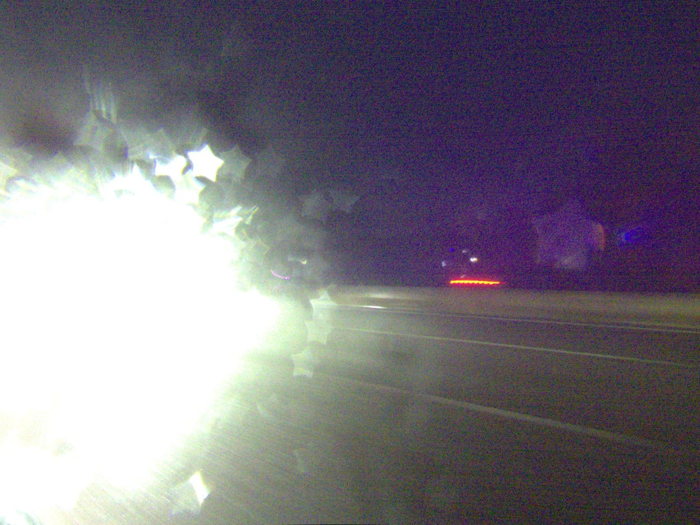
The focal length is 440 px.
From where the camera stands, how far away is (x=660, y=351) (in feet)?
24.2

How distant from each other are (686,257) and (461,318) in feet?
90.2

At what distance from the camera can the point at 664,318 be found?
417 inches

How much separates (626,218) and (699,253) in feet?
19.7

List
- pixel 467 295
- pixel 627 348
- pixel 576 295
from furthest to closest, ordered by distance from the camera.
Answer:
pixel 467 295 > pixel 576 295 > pixel 627 348

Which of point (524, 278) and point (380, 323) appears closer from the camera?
point (380, 323)

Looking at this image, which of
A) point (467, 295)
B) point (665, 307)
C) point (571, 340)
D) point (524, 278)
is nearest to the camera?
point (571, 340)

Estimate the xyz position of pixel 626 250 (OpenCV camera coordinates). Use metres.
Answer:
(22.11, -0.98, 35.59)

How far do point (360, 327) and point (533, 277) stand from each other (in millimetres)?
5456

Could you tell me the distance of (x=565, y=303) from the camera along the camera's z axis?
12.1m

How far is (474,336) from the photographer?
9345 mm

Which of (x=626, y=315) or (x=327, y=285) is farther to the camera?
(x=327, y=285)

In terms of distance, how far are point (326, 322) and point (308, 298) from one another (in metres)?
6.28

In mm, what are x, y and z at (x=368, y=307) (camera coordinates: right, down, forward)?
(661, 1619, 16001)

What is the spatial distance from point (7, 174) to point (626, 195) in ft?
140

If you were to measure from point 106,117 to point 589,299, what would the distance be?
501 inches

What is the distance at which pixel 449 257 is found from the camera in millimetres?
43874

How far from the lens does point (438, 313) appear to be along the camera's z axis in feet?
45.9

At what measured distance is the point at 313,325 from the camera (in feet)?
36.9

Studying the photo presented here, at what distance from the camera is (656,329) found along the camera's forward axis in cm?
1009

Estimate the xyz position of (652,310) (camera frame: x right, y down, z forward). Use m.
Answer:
(7.34, 1.13, 10.82)

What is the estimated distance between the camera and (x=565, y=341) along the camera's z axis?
27.9 ft

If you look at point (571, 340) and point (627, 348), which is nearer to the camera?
point (627, 348)
